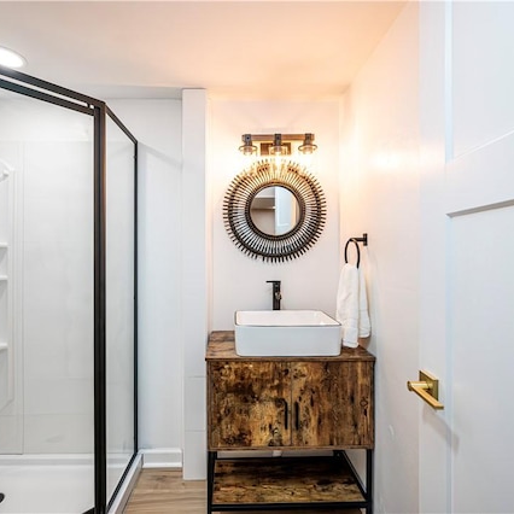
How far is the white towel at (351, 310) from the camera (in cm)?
167.1
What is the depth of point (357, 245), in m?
1.780
